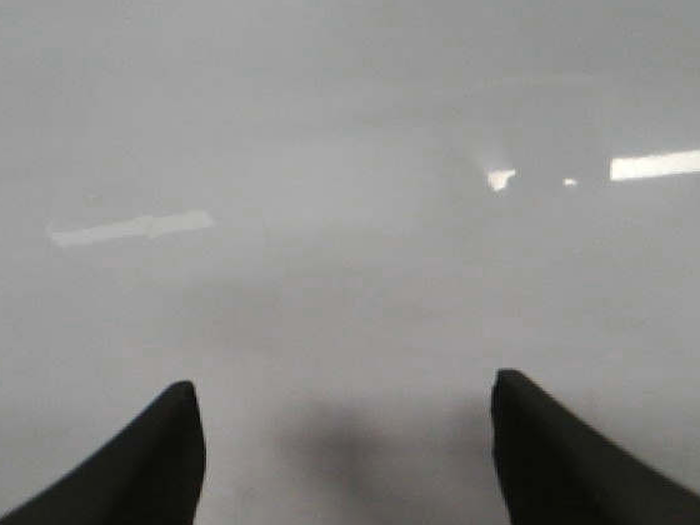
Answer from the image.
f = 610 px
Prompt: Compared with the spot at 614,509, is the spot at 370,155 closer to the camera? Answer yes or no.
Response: No

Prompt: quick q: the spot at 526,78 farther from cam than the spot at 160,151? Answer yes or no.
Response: No

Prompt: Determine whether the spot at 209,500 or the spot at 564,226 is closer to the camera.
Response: The nearer to the camera, of the spot at 209,500 and the spot at 564,226, is the spot at 564,226.

